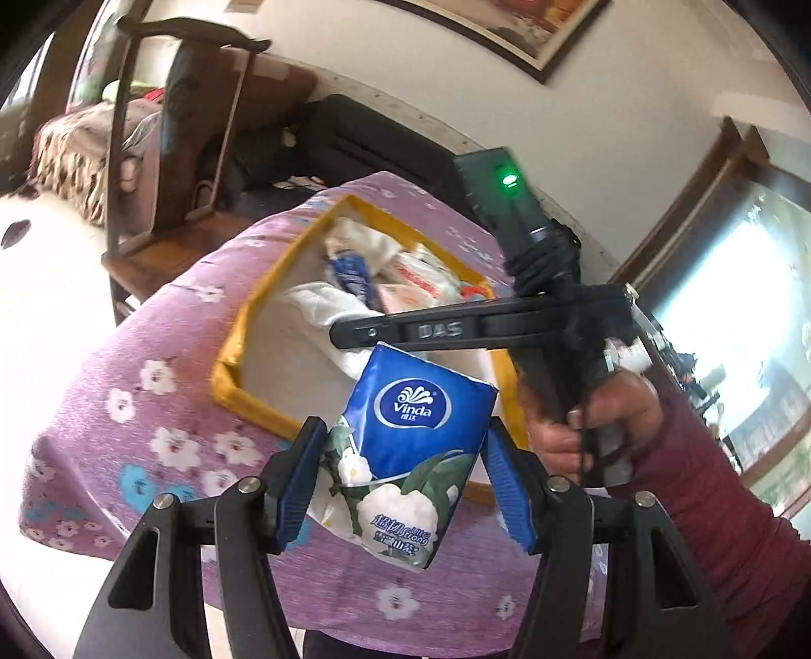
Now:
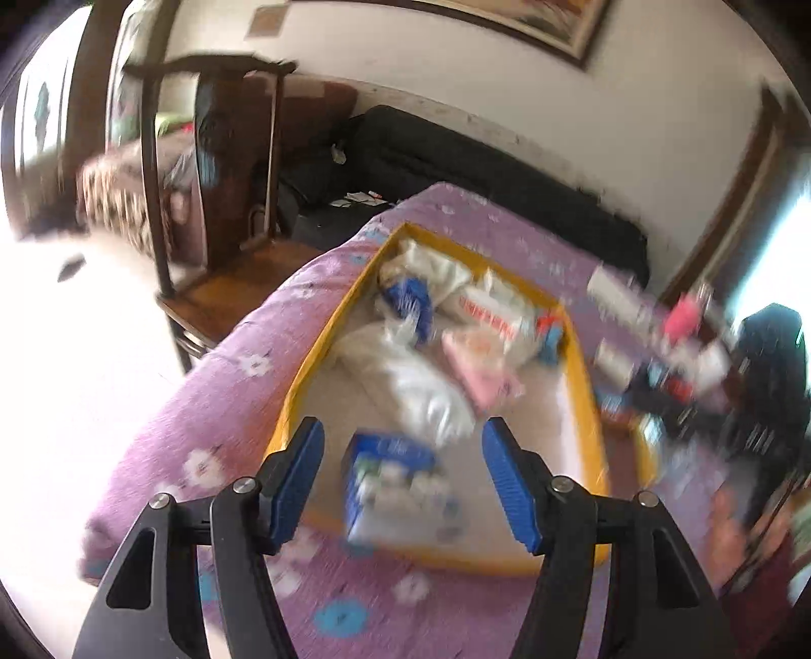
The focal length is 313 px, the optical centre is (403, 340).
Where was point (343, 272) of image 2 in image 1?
[291, 230]
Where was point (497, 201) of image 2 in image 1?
[436, 195]
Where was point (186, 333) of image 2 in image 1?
[127, 297]
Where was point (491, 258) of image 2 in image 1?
[424, 236]
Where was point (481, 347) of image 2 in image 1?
[410, 298]
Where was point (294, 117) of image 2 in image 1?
[254, 97]
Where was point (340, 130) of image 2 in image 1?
[295, 114]
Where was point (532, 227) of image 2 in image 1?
[467, 219]
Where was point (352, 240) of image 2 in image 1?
[299, 207]
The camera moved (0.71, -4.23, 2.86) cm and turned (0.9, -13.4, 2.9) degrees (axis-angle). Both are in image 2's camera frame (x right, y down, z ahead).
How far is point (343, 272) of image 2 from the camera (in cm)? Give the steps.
Same point in image 1: (291, 230)
Lens distortion: too large to triangulate
Depth: about 30.0 cm
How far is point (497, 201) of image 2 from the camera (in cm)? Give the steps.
Same point in image 1: (436, 195)
Lens distortion: too large to triangulate
Depth: about 138.7 cm
